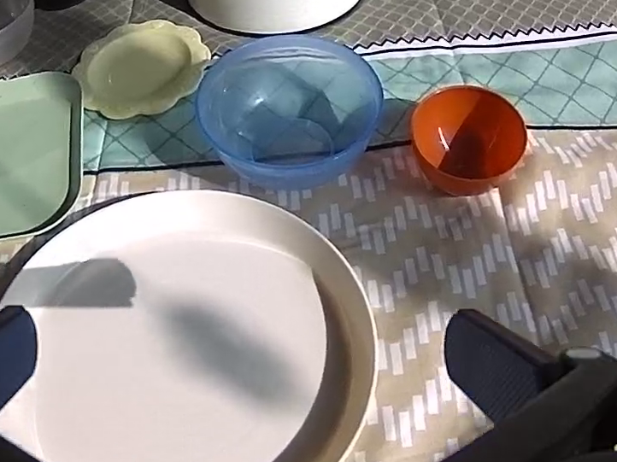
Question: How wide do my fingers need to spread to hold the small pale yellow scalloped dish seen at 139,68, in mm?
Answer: About 93 mm

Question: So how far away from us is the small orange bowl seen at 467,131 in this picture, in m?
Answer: About 0.361 m

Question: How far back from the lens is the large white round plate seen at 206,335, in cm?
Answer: About 30.8 cm

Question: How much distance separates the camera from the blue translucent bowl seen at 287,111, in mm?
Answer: About 404 mm

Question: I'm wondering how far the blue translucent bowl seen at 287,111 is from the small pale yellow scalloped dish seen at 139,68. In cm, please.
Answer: About 11.5 cm

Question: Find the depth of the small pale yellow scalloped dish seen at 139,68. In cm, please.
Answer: About 44.6 cm

